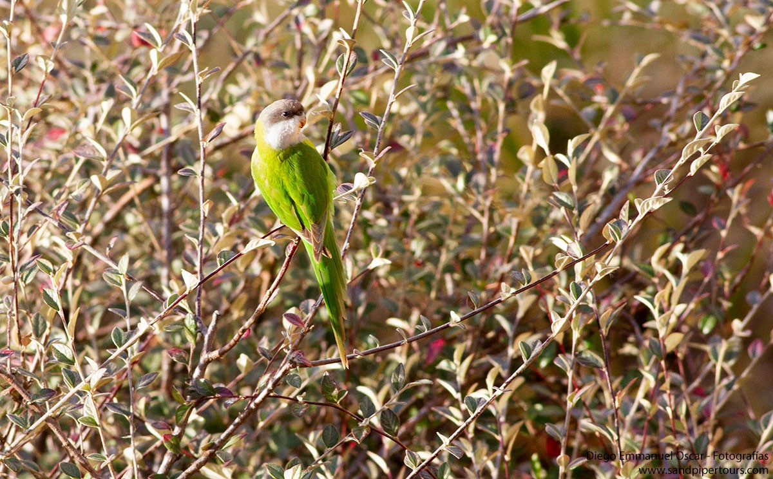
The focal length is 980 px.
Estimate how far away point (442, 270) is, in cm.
88.5
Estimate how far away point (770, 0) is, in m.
0.827
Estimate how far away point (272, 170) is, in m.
0.687
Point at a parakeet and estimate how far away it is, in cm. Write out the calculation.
Pixel: (303, 199)
Endpoints: (270, 104), (347, 366)
Size in pixels = sqrt((347 - 270)^2 + (366 - 104)^2) = 273 px
Real size: about 19.0 cm
Depth = focal length * real size / size in pixels = 980 * 19.0 / 273 = 68.2 cm
